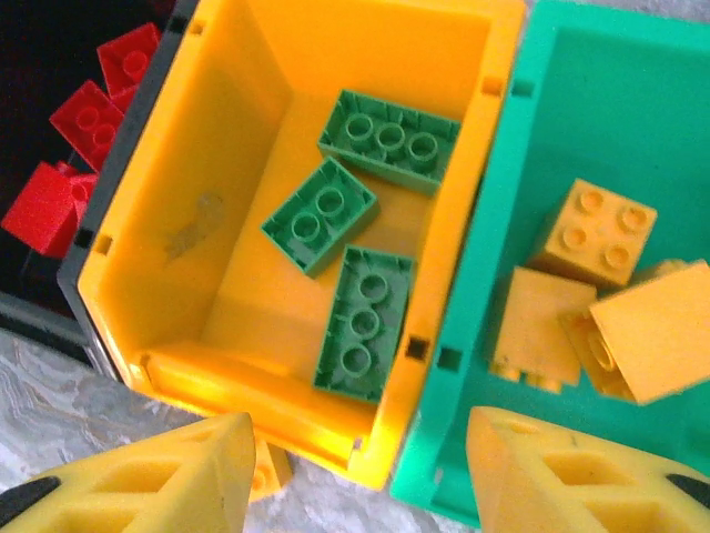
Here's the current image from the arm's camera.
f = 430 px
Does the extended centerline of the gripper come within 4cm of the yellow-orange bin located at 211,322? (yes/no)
No.

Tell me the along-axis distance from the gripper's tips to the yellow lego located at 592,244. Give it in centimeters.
Approximately 8.0cm.

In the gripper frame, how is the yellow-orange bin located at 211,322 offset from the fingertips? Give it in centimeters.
7.4cm left, 4.7cm down, 11.7cm forward.

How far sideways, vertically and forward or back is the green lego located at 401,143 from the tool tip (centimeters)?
2.0cm right, 3.9cm up, 13.1cm forward.

